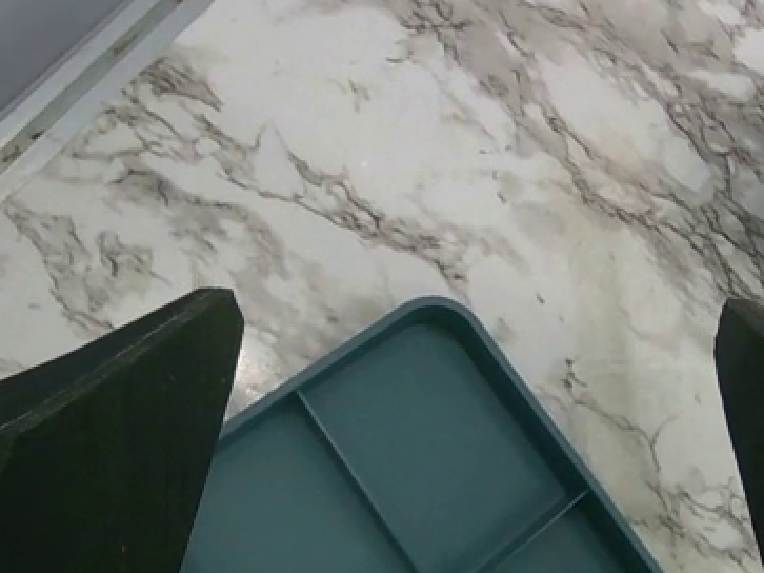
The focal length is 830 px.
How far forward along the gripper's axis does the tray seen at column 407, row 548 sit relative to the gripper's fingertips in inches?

Approx. 1.3 in.

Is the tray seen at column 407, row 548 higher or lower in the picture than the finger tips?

The tray seen at column 407, row 548 is lower in the picture.

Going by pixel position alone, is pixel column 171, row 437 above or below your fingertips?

Pixel column 171, row 437 appears below the fingertips in the image.

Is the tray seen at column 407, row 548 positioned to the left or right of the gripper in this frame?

Left, judging by the image.

